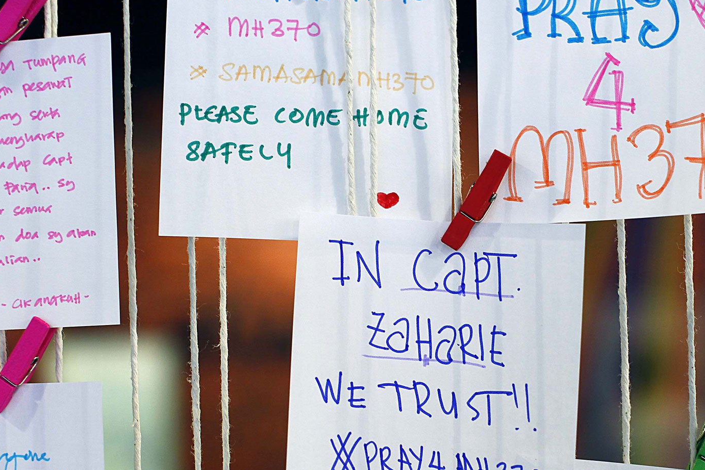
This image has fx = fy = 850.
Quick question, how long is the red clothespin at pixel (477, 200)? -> Roughly 3 cm.
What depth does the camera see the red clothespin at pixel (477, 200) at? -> Roughly 26 cm.
